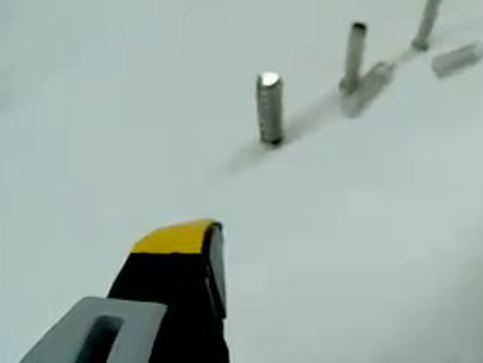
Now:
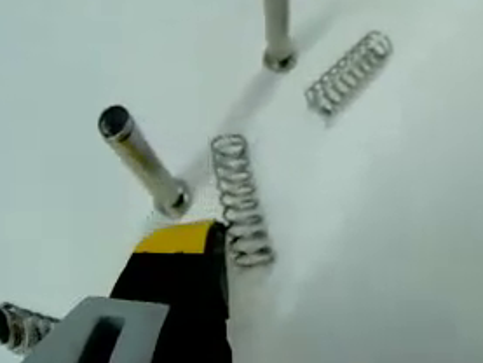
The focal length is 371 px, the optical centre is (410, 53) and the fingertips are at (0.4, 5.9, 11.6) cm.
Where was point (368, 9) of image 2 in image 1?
[476, 32]
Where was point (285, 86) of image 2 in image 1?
[417, 60]
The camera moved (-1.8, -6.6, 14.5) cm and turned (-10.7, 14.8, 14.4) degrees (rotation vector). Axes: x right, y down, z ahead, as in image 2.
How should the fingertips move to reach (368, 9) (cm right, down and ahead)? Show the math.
Match in image 1: (476, 32)
Lens distortion: small
Without the rotation = (476, 32) rotated by (10.7, -14.8, -14.4) degrees = (364, -42)
Parallax in y = -42 - 9 = -51 px
Pixels from centre = -42 - 53 = -95 px
Depth = (focal length * move down - pixels from centre * move ahead) / parallax = (371 * (-6.6) - (-95) * 14.5) / (-51) = (-2448.6 - (-1377.5)) / (-51) = -1071.1 / (-51) = 21.0 cm
Right of the camera = (x - centre x) * depth / focal length = (368 - 410) * 21.0 / 371 = -2.4 cm
Down from the camera = (y - centre y) * depth / focal length = (9 - 53) * 21.0 / 371 = -2.5 cm
Offset = (right, down, depth) - fingertips = (-2.4, -2.5, 21.0) - (0.4, 5.9, 11.6) = (-2.8, -8.4, 9.4) cm
Between the fingers? no
